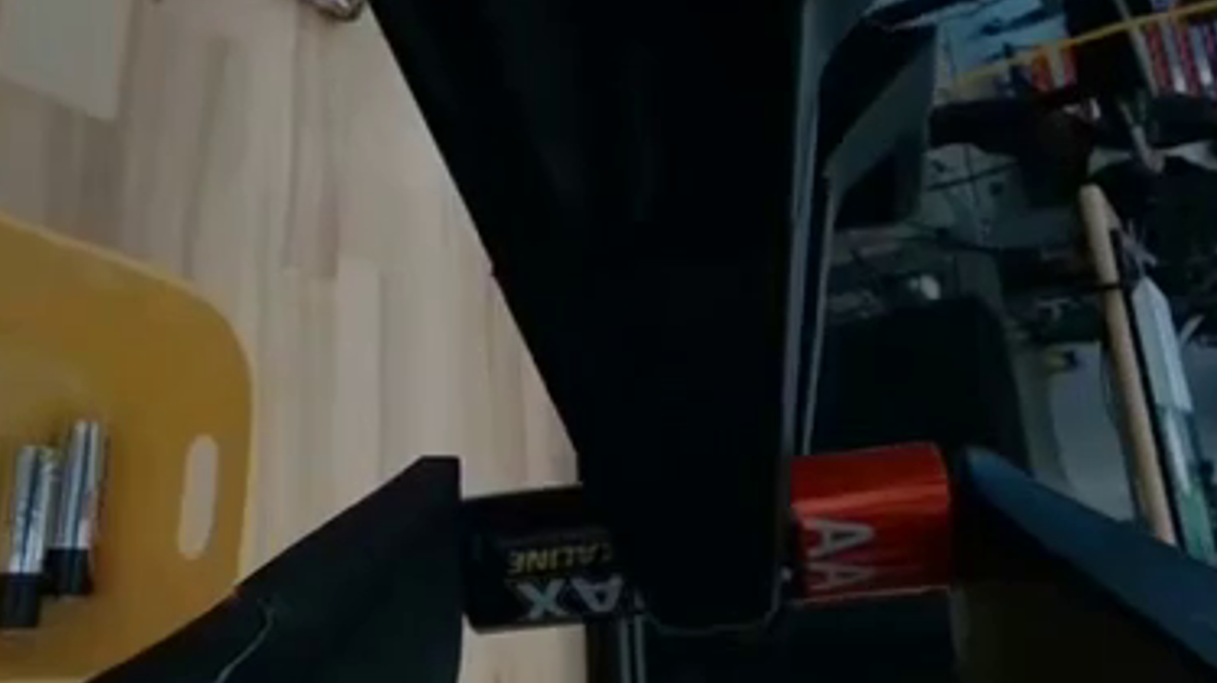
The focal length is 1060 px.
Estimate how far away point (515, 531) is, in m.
0.10
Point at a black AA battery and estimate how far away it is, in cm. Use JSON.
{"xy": [541, 570], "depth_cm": 9.7}
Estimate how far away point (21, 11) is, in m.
0.33
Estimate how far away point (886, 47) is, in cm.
13.2
